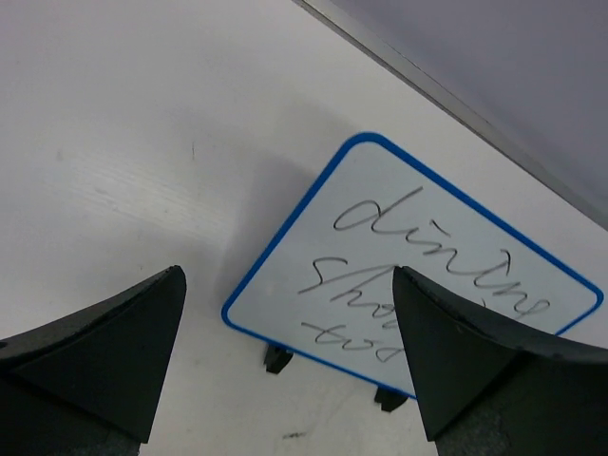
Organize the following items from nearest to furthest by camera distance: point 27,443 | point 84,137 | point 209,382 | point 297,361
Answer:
point 27,443, point 84,137, point 209,382, point 297,361

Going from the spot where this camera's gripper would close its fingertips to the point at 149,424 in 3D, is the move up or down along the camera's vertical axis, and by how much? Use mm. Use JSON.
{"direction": "down", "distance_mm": 42}

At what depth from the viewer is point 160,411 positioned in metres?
0.33

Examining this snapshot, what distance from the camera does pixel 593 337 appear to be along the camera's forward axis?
0.58 m

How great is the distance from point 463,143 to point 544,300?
0.22 metres

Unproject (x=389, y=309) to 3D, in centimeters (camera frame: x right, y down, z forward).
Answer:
(7.8, 6.9, 33.3)

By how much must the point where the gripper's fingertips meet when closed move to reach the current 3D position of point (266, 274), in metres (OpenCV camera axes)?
(-0.024, 0.017, 0.154)

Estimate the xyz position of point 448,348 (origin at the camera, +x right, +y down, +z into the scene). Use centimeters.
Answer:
(3.7, 2.9, 9.4)

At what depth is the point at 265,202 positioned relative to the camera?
371 millimetres

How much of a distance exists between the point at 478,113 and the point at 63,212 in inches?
19.89

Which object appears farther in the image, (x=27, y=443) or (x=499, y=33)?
(x=499, y=33)

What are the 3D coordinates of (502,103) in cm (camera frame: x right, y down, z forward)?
(25.7, -16.6, 47.5)

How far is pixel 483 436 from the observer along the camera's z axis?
0.256 feet

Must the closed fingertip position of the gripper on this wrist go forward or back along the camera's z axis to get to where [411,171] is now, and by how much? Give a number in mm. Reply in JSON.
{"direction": "forward", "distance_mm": 109}

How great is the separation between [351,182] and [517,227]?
1.202ft

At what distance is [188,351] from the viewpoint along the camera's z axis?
0.34 meters

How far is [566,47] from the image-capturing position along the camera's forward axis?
0.35 meters

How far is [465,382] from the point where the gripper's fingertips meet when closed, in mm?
79

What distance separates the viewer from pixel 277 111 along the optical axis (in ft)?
1.24

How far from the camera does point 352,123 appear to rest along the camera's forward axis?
1.353 ft

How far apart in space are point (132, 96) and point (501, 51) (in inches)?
14.67

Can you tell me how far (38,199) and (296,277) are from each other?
218 mm

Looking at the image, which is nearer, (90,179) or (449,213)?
(449,213)

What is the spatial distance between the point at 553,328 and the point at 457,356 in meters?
0.35

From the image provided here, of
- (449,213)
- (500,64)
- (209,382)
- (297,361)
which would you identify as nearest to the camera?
(449,213)

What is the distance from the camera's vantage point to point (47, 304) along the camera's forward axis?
30.0 centimetres
